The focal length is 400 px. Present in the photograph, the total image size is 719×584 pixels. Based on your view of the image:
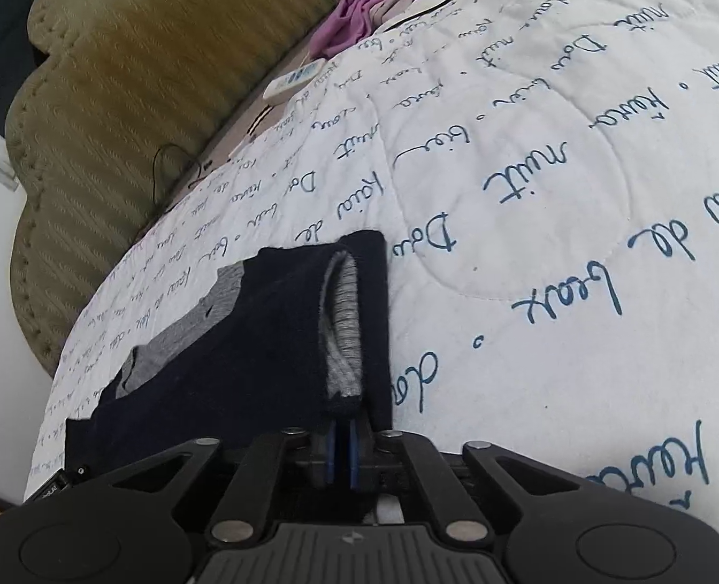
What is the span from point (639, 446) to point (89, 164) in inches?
44.44

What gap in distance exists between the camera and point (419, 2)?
417 millimetres

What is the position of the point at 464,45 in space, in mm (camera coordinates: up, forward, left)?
(204, 274, -85)

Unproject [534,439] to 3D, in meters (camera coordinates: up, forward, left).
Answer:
(-0.044, 0.107, -0.054)

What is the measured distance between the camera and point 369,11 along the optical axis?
615 mm

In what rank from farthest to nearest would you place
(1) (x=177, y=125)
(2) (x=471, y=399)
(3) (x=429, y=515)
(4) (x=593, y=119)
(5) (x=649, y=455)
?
(1) (x=177, y=125) → (4) (x=593, y=119) → (2) (x=471, y=399) → (5) (x=649, y=455) → (3) (x=429, y=515)

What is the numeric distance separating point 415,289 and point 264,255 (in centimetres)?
13.8

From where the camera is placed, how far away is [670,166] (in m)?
0.118

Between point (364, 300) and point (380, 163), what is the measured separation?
11.2cm

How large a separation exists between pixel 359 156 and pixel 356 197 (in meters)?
0.044

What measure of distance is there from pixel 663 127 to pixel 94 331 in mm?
755

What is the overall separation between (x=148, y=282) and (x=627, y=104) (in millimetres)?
526

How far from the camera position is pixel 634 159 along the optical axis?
0.130 metres

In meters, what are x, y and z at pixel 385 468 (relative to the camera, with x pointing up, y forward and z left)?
(-0.044, 0.092, -0.007)

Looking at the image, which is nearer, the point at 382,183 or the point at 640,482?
the point at 640,482

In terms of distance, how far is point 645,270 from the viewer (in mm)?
109

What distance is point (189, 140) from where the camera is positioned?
981 millimetres

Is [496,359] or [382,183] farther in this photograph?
[382,183]

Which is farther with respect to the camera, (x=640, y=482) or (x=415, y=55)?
(x=415, y=55)

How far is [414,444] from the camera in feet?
0.305

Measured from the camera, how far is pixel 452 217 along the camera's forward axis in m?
0.182

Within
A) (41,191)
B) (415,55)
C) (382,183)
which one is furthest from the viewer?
(41,191)

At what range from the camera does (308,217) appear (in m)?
0.274
